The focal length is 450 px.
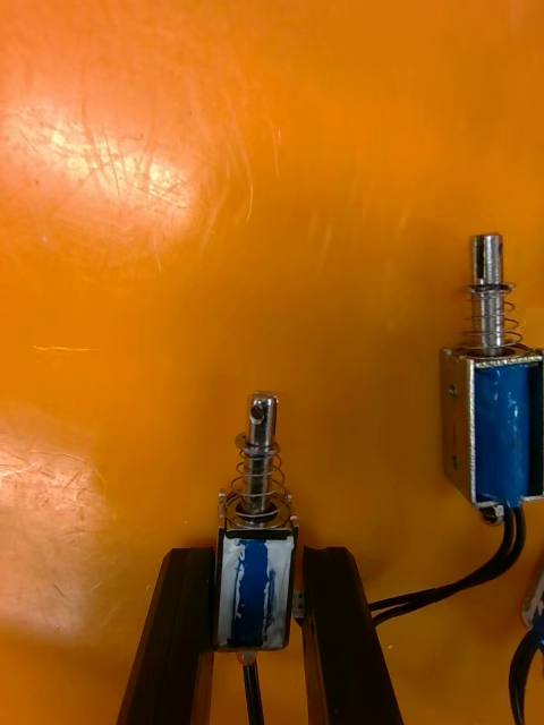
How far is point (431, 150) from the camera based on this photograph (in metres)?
0.084

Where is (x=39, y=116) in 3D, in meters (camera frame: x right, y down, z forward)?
(-0.040, -0.043, 0.080)

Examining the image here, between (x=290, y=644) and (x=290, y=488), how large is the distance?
0.043 m

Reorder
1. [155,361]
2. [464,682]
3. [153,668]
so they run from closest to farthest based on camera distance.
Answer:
[153,668] < [155,361] < [464,682]

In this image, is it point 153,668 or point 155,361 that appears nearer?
point 153,668

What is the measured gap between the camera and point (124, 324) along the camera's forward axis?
0.089 metres

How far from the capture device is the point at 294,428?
95 mm

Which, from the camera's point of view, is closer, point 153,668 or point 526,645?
point 153,668

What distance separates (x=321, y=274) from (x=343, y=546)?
62 millimetres

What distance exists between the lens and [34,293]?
8.7 cm

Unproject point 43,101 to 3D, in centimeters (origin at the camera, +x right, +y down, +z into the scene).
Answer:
(-3.9, -4.5, 8.0)

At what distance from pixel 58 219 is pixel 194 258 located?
27mm

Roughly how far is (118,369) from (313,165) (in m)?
0.055

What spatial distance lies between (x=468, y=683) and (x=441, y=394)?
79 millimetres

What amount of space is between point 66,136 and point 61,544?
8.5 cm

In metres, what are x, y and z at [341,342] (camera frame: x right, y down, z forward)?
(0.016, -0.002, 0.091)

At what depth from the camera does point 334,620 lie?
0.254ft

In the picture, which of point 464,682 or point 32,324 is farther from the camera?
point 464,682

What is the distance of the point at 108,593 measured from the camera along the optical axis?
10.2cm

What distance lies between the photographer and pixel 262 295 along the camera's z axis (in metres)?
0.089

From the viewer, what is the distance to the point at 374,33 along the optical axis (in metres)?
0.079

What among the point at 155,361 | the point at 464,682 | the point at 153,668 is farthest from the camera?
the point at 464,682

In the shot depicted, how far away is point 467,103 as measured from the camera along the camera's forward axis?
82mm
